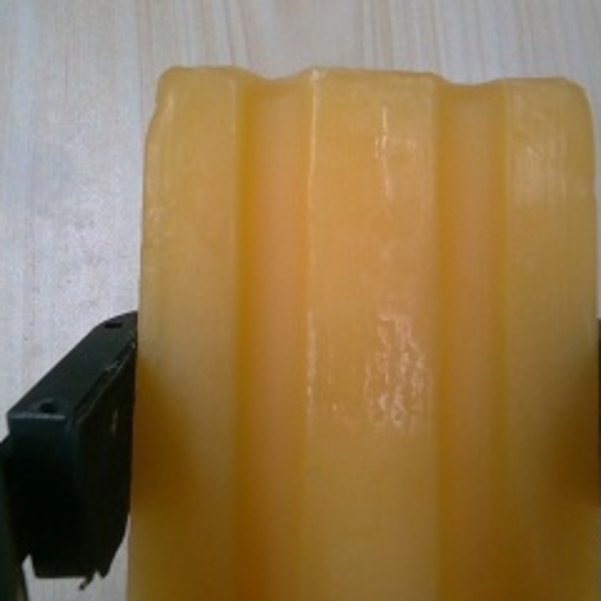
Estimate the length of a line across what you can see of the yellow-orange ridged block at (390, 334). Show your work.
Physical size: about 6.3 cm
Edges: (141, 334), (594, 334)
Size in pixels = 594 - 141 = 453 px
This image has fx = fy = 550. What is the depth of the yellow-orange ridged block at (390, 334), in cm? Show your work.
Depth = focal length * physical size / size in pixels = 550 * 6.3 / 453 = 7.6 cm
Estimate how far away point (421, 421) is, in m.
0.072
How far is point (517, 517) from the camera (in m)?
0.072
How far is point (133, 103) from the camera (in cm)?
18.5
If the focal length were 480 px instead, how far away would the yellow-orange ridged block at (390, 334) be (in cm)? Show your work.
Depth = focal length * physical size / size in pixels = 480 * 6.3 / 453 = 6.7 cm
